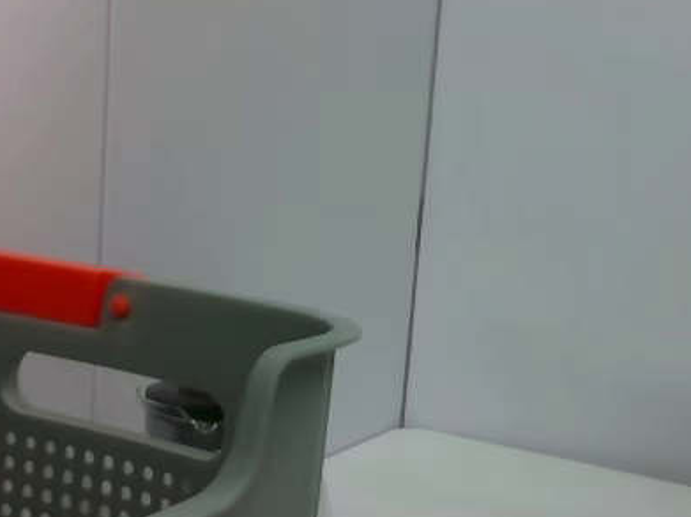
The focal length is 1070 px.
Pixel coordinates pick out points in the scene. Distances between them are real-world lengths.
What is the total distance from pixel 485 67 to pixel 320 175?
0.20 metres

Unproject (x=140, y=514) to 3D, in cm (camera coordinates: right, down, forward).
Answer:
(-7.9, 10.0, 42.4)

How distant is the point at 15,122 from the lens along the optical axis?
0.54 metres

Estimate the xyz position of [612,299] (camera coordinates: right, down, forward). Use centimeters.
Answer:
(21.8, 3.3, 86.6)

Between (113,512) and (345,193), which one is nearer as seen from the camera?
(113,512)

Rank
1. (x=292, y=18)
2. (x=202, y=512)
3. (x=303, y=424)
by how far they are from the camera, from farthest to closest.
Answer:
(x=292, y=18) > (x=303, y=424) > (x=202, y=512)

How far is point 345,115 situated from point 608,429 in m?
0.34

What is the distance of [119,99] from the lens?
60.1 centimetres

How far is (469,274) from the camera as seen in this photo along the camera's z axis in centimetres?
91.9

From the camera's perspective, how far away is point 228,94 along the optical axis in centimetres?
68.2

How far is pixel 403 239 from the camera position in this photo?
0.92 m

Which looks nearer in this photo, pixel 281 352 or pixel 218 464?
pixel 281 352

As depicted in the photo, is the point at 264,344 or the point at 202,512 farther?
the point at 264,344

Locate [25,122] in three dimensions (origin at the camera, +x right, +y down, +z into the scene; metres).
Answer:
(-0.156, -0.066, 0.547)

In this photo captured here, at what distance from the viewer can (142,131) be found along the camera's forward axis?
0.62 m

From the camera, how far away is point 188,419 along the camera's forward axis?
0.54 meters

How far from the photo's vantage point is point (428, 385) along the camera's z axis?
3.092 ft

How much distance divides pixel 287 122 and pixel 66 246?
21.3 centimetres

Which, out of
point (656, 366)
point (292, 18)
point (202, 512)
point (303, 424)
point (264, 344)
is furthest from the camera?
point (656, 366)

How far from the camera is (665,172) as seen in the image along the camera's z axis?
0.84 m

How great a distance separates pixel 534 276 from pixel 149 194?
38.1 centimetres

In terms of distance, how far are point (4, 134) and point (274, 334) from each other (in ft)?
0.73

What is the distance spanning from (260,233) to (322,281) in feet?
0.30
